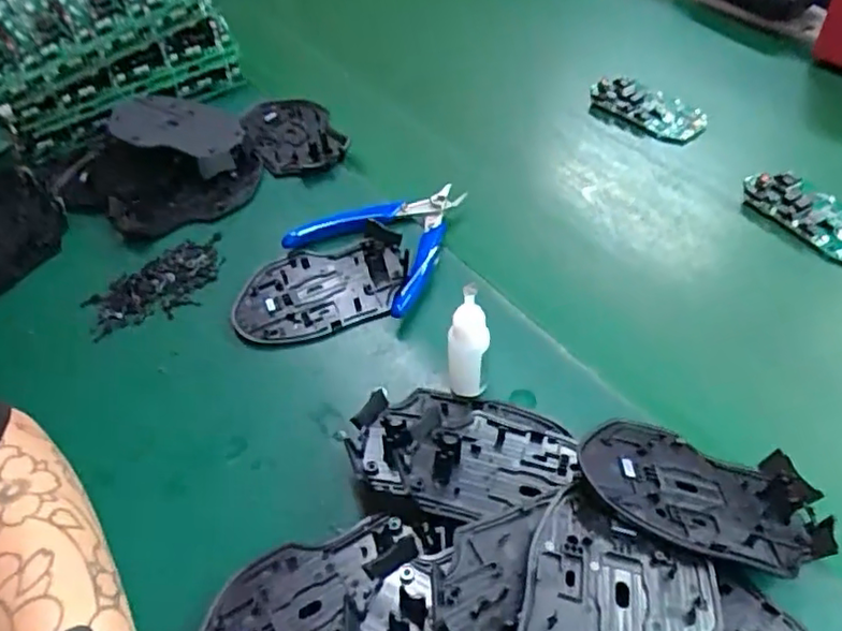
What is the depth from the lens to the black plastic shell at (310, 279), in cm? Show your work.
Opposite edges: (230, 322), (409, 258)
Actual span across the view ~ 12.4 cm
Apparent span = sqrt((409 - 230)**2 + (322 - 258)**2) = 190 px
Focal length ~ 670 px
Depth = focal length * actual span / apparent span = 670 * 12.4 / 190 = 43.7 cm
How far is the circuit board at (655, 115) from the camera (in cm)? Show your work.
Opposite edges: (592, 84), (700, 134)
Actual span across the view ~ 9.7 cm
Apparent span = sqrt((700 - 592)**2 + (134 - 84)**2) = 119 px
Depth = focal length * actual span / apparent span = 670 * 9.7 / 119 = 54.6 cm
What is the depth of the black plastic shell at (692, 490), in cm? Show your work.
Opposite edges: (577, 456), (834, 529)
Actual span across the view ~ 12.3 cm
Apparent span = sqrt((834 - 577)**2 + (529 - 456)**2) = 267 px
Depth = focal length * actual span / apparent span = 670 * 12.3 / 267 = 30.9 cm
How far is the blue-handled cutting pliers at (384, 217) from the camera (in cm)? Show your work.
Opposite edges: (288, 231), (412, 308)
Actual span across the view ~ 10.0 cm
Apparent span = sqrt((412 - 288)**2 + (308 - 231)**2) = 146 px
Depth = focal length * actual span / apparent span = 670 * 10.0 / 146 = 45.9 cm
